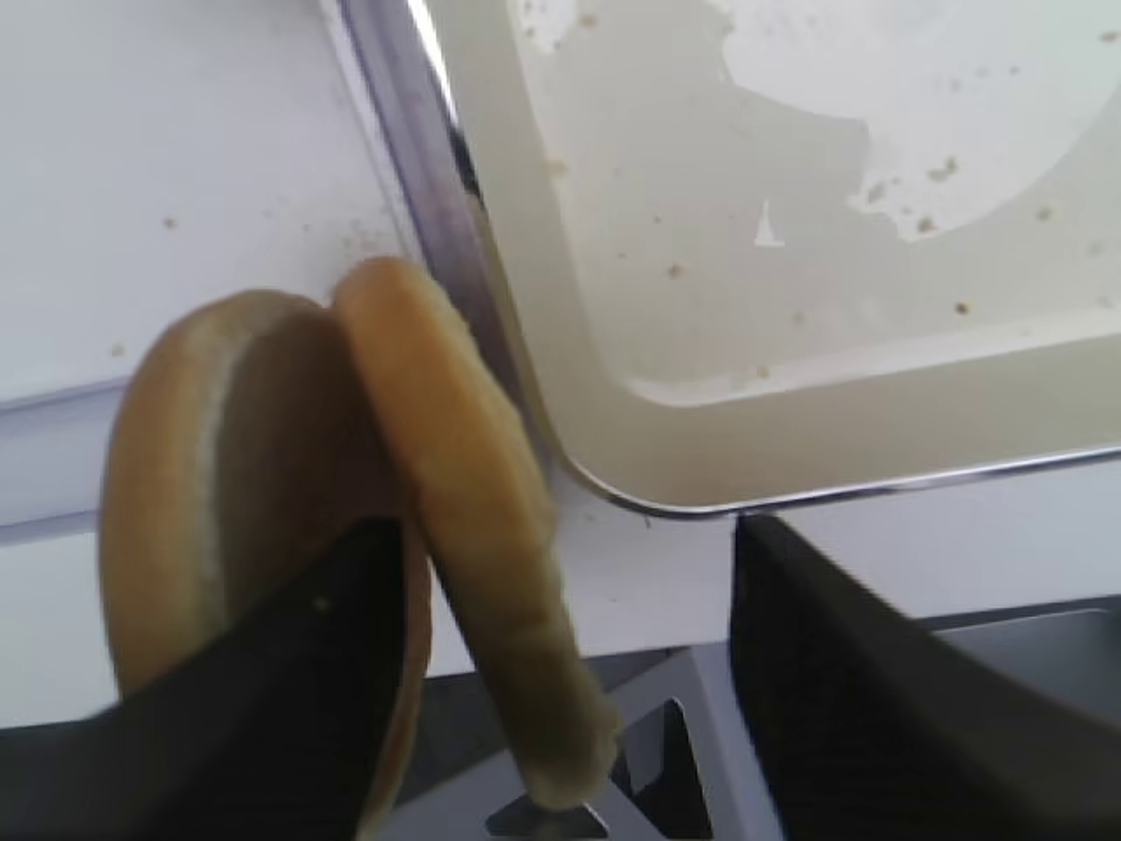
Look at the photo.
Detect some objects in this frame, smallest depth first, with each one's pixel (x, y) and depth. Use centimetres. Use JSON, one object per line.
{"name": "white plastic tray", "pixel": [754, 251], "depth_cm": 16.1}
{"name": "white plastic tray", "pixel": [160, 160], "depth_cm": 16.3}

